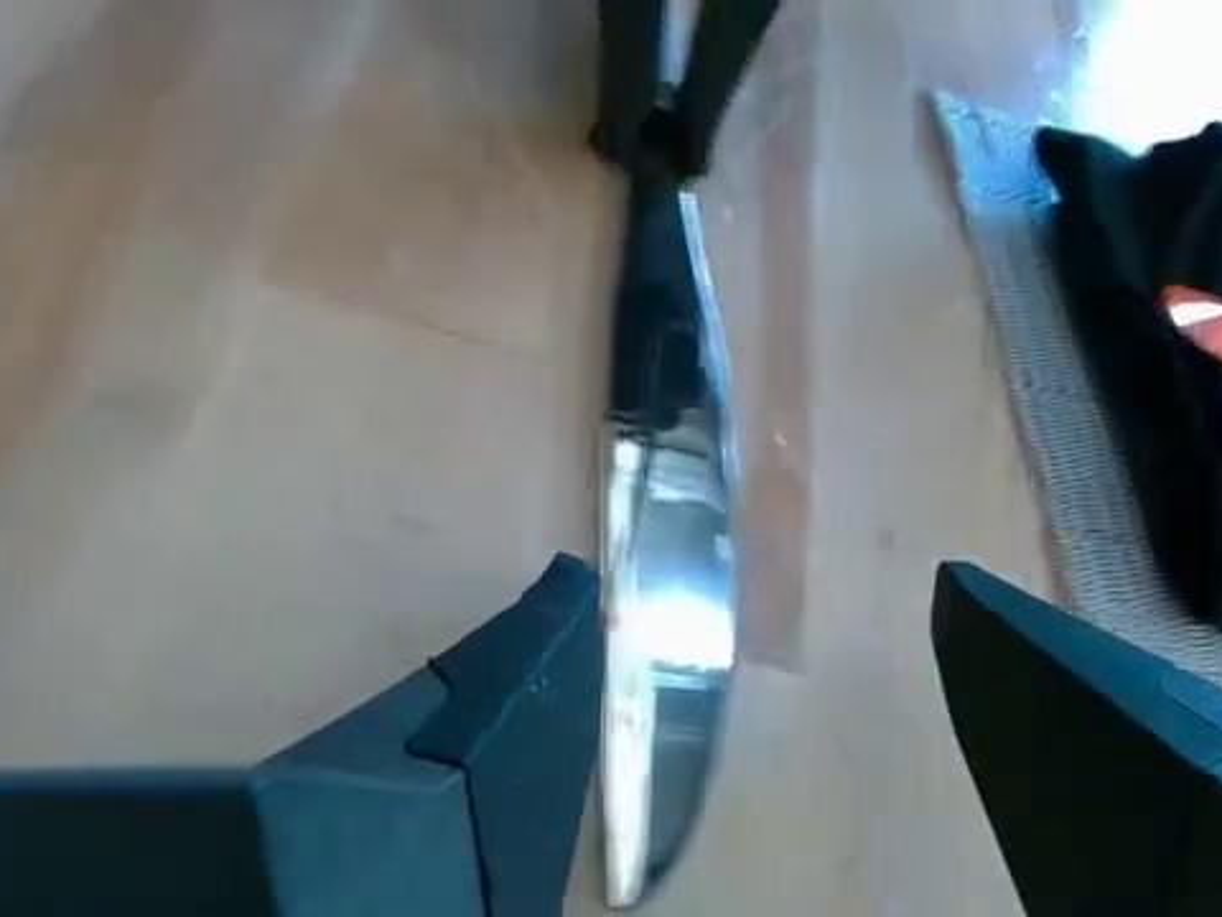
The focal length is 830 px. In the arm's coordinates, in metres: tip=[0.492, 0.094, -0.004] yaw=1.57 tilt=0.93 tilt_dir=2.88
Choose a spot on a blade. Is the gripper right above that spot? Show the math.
Blade: pixel (668, 459)
Where the gripper would land: (766, 616)
Error right in the image ≈ -0.015 m
Error up in the image ≈ 0.022 m
Image right, in the arm's axes = (cos(yaw), sin(yaw)) = (cos(1.57), sin(1.57)) = (0.001, 1.000)
Image up, in the arm's axes = (-sin(yaw), cos(yaw)) = (-1.000, 0.001)
Move = error right × image right + error up × image up = -0.015 × (0.001, 1.000) + 0.022 × (-1.000, 0.001) = (-0.022, -0.015) m
New position = tip + move = (0.492, 0.094) + (-0.022, -0.015) = (0.470, 0.079) m
Distance to move = √((-0.022)² + (-0.015)²) = 0.027 m
Lined up (within 0.02 m)? 0.027 ≥ 0.02, so no
